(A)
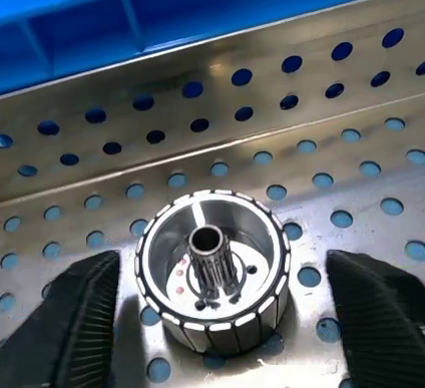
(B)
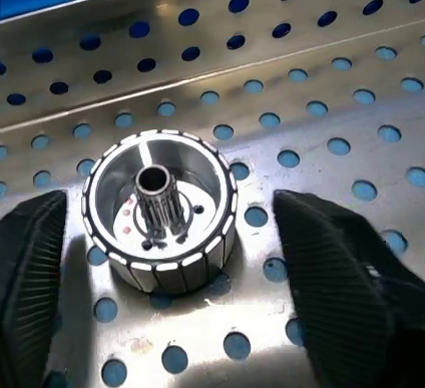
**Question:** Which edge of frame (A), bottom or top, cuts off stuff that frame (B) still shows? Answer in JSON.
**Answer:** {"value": "bottom"}

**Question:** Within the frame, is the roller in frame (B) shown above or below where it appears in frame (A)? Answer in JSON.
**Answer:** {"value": "above"}

